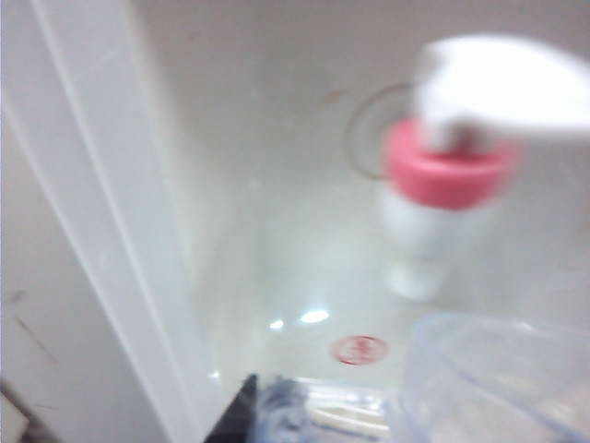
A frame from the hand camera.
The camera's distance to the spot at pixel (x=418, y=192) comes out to 8.2 centimeters.
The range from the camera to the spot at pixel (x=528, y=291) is 16.9 centimeters.
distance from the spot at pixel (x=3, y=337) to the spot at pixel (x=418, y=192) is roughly 23.5 centimeters
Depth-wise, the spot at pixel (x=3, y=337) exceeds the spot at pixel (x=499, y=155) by 14.1 centimeters.
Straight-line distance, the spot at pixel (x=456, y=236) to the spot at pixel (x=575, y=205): 7.3 centimeters.
